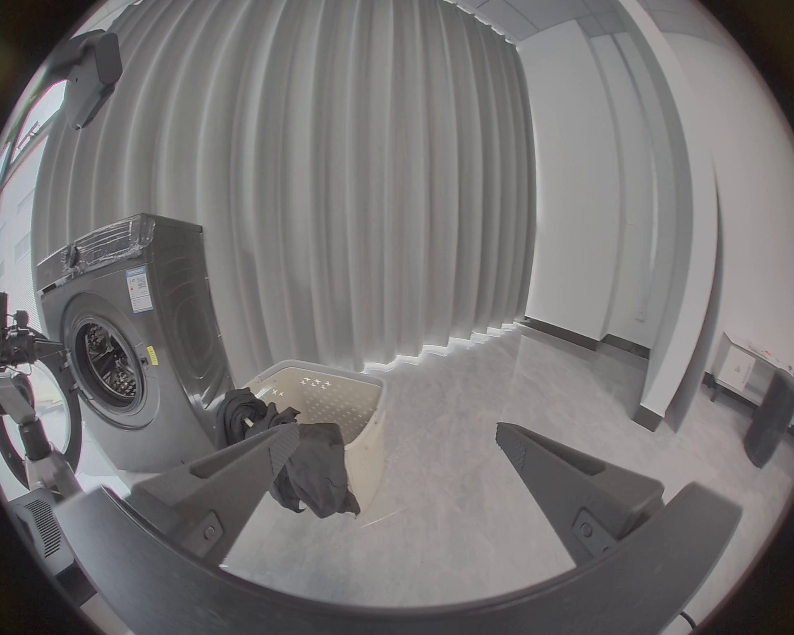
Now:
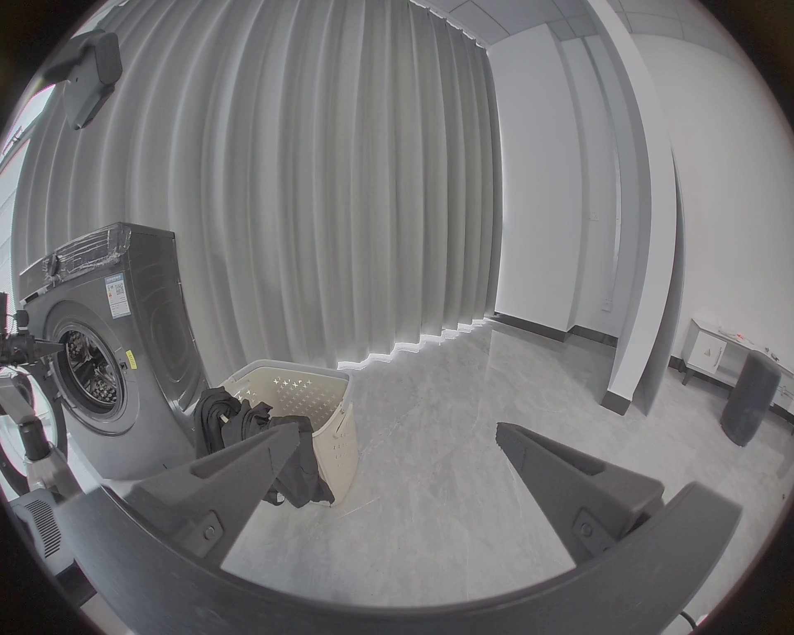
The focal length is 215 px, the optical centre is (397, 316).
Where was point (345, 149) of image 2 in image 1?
[378, 145]
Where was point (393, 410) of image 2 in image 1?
[421, 416]
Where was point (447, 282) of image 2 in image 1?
[479, 284]
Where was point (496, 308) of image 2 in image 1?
[527, 312]
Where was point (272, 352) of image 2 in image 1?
[299, 351]
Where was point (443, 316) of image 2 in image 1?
[474, 319]
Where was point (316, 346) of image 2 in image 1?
[343, 346]
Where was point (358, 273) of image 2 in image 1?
[389, 273]
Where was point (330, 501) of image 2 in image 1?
[356, 513]
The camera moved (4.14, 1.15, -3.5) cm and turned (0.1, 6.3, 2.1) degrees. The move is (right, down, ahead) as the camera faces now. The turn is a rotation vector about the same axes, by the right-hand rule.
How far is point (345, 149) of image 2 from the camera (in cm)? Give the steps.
Same point in image 1: (378, 145)
Lens distortion: too large to triangulate
Depth ≈ 89.4 cm
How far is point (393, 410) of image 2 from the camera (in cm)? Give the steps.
Same point in image 1: (421, 416)
Lens distortion: small
With the camera's turn undone = (421, 416) rotated by (-0.1, -6.3, -2.1) degrees = (401, 415)
Shift in x = 401 - 393 = 8 px, too small to triangulate
Depth ≈ 91.8 cm
